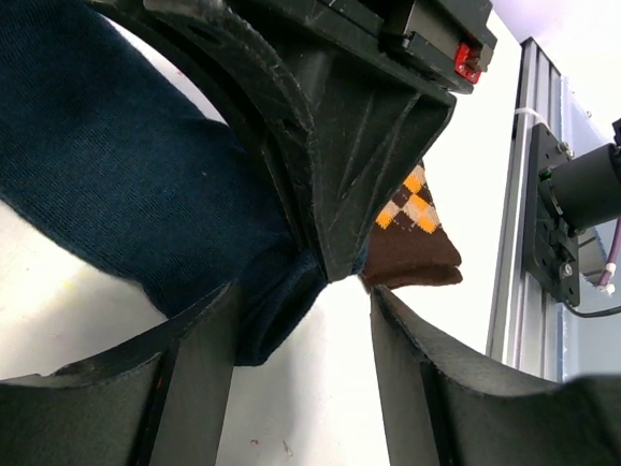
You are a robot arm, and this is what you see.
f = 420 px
> how far apart the spot at pixel [574, 253] and the spot at pixel [38, 274]
(Unit: cm)
39.3 cm.
> Which is further off, the spot at pixel [337, 18] or the spot at pixel [346, 377]?
The spot at pixel [346, 377].
> Compare the depth of the spot at pixel [574, 253] and the spot at pixel [379, 249]. Which is farther?
The spot at pixel [574, 253].
> Tell me the distance between the spot at pixel [120, 128] and the spot at pixel [346, 377]. (Unit: cm)
14.2 cm.
> Q: distance between the spot at pixel [502, 189] and the spot at pixel [379, 249], in cm?
19.2 cm.
> what is distance of the spot at pixel [38, 274] to the camera
(Unit: cm)
13.5 cm.
